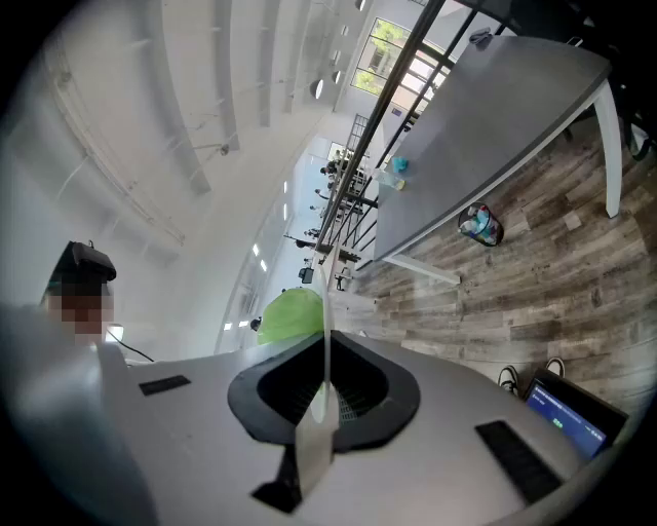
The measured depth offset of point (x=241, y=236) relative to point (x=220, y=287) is 39 cm.
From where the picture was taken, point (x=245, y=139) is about 330 cm away.
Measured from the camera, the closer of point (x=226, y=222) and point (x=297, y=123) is point (x=226, y=222).
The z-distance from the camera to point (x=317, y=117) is 465 cm.
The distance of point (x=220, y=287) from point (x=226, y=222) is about 128 cm.
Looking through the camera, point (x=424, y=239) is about 142 cm away.
